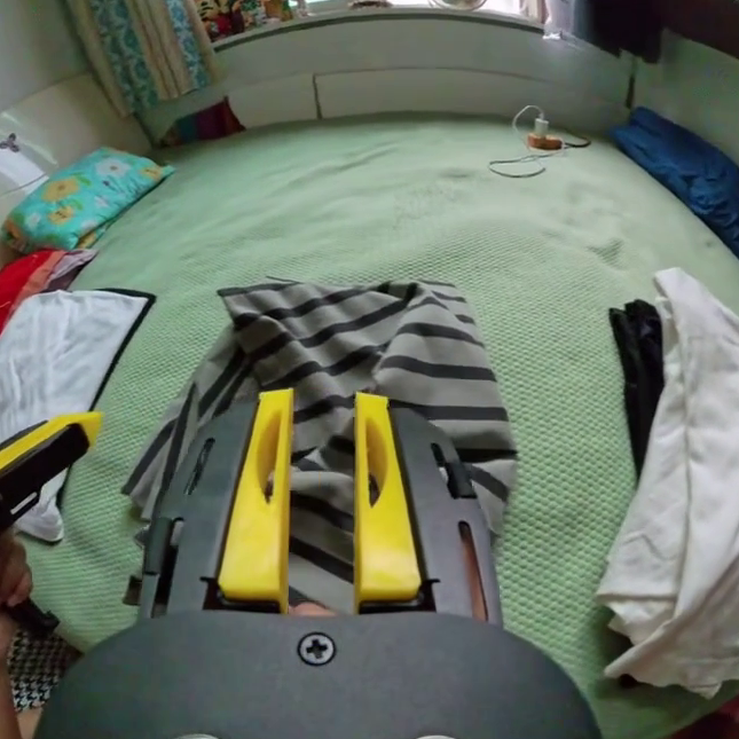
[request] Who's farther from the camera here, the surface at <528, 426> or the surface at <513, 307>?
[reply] the surface at <513, 307>
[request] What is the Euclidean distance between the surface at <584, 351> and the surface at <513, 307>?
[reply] 8.3 centimeters
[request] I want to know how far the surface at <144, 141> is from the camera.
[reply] 97.1 centimeters
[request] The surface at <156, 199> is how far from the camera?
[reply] 68.3 centimeters
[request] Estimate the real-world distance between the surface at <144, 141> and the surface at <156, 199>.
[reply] 71.1 centimeters
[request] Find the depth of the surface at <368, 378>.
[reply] 25.5 centimeters
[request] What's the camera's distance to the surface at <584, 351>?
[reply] 27.5 centimeters
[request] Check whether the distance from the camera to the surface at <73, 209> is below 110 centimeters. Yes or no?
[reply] yes
